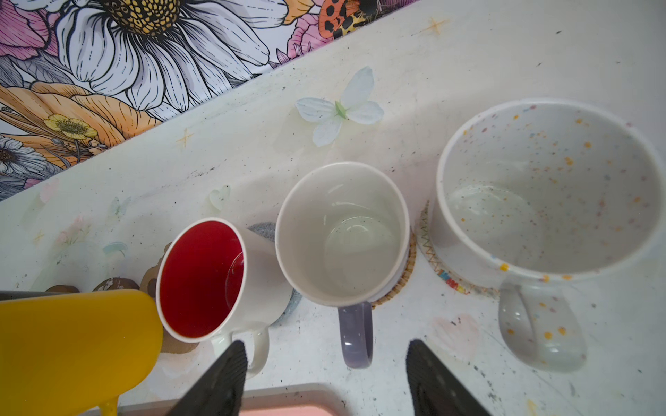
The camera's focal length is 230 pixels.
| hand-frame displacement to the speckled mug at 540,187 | right: 6 inches, up: 1 inch, forward: 4 inches |
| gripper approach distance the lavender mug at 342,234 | 5 inches |
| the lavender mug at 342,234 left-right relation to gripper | right |
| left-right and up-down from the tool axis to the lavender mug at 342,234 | right: 1 inch, down: 1 inch |
